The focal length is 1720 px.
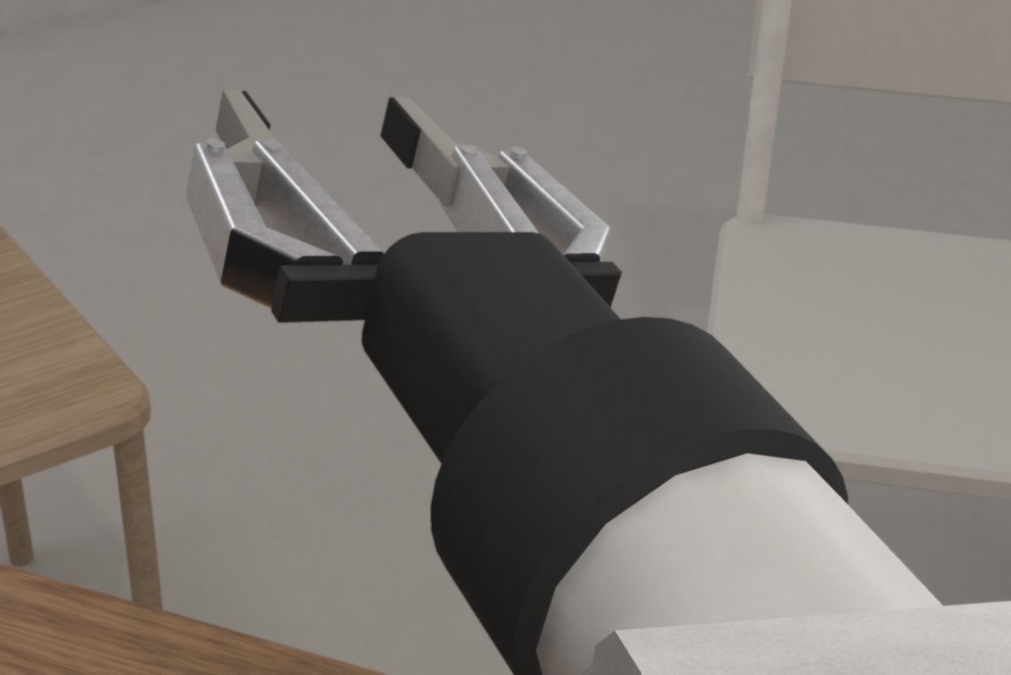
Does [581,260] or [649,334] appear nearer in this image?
[649,334]

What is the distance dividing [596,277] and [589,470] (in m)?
0.118

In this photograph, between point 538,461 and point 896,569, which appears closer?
point 896,569

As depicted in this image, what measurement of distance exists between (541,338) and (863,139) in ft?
8.999

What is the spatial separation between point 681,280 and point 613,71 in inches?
29.03

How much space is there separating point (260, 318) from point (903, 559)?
97.0 centimetres

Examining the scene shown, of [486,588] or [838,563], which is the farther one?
[486,588]

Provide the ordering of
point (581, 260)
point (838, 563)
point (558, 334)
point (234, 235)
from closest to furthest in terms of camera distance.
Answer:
point (838, 563) < point (558, 334) < point (234, 235) < point (581, 260)

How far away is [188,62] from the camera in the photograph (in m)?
3.179

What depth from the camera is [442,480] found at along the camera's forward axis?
0.330m

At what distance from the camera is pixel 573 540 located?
300 mm

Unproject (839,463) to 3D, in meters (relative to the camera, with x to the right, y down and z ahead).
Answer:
(0.291, 0.110, 1.495)

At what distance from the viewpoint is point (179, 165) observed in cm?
284.9

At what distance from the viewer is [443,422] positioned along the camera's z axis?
1.174 feet

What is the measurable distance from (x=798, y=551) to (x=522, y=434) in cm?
5.8

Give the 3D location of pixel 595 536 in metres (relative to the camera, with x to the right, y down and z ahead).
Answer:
(0.016, 0.035, 0.299)

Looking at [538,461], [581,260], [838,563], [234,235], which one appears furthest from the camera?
[581,260]

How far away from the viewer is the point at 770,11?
1687mm

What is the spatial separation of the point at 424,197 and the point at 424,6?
77.6 centimetres

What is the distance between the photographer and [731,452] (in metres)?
0.304

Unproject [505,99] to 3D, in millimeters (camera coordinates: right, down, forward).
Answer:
(1, -429, 3093)

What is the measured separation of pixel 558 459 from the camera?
12.12 inches

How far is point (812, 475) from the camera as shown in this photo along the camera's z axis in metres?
0.309
